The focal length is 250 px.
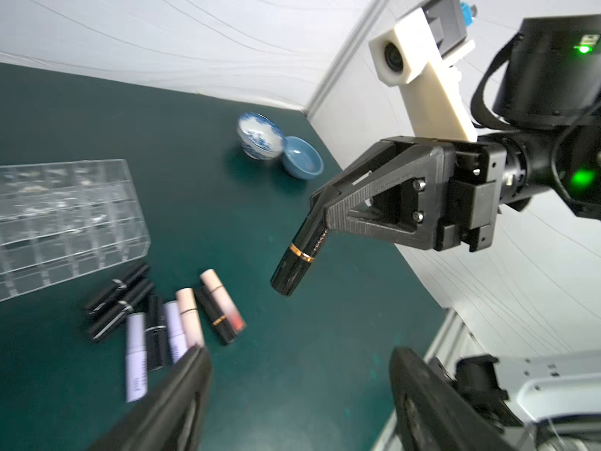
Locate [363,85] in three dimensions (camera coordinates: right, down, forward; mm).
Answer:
(186, -388, 738)

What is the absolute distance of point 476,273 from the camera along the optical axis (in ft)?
2.107

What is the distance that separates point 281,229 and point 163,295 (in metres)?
0.237

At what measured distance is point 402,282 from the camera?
63.9 cm

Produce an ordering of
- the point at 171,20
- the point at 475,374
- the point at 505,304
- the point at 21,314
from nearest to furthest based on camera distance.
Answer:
1. the point at 21,314
2. the point at 475,374
3. the point at 171,20
4. the point at 505,304

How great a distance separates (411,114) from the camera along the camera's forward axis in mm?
172

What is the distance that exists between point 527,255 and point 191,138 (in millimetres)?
764

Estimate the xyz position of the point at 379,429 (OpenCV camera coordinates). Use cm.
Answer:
(12.1, 29.3, 39.6)

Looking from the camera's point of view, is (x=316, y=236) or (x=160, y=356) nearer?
(x=316, y=236)

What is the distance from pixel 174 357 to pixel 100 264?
0.456 ft

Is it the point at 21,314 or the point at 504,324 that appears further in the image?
the point at 504,324

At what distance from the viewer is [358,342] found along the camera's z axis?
46.4 cm

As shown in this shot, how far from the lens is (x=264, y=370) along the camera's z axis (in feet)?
1.149

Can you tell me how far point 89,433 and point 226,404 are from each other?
0.128 metres

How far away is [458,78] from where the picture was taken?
14.2cm

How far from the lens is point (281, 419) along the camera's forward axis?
331 millimetres

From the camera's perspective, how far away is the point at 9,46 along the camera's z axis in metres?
0.359
